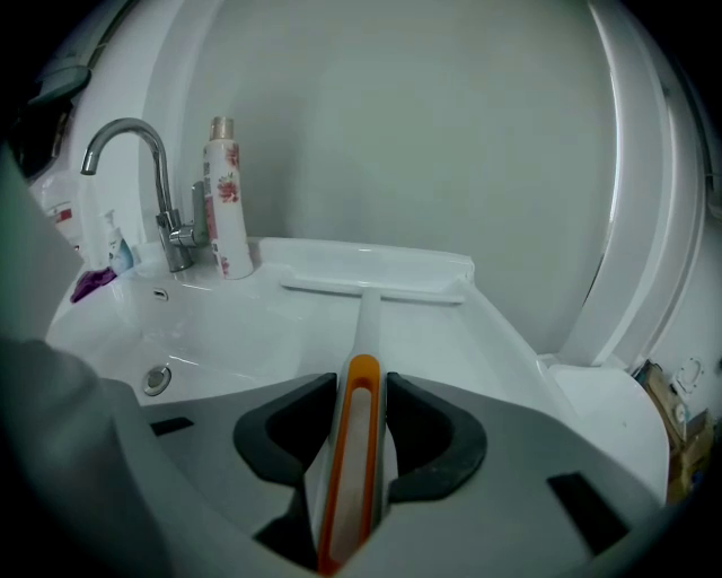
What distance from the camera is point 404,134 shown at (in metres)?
0.270

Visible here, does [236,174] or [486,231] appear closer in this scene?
[236,174]

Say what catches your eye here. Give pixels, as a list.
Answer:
- squeegee [366,305]

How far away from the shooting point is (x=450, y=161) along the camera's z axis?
283 mm

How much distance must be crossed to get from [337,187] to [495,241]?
0.385 meters

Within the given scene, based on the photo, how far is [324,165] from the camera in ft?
1.005

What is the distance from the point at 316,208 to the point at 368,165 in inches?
5.59

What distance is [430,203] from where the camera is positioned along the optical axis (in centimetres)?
32.4

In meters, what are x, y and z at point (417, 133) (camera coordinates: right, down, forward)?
(0.115, -0.314, 0.266)

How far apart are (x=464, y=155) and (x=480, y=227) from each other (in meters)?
0.163

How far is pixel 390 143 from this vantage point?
0.281 m

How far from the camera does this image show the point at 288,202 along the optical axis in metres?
0.344

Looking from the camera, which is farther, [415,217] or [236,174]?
[415,217]

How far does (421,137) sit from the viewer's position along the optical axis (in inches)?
10.59

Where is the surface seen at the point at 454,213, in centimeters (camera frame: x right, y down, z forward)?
(20.1, -16.2, 32.7)

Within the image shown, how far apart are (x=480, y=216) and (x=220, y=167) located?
18.32 inches

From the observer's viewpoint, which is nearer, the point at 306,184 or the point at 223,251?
the point at 223,251

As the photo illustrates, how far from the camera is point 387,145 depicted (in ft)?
0.926
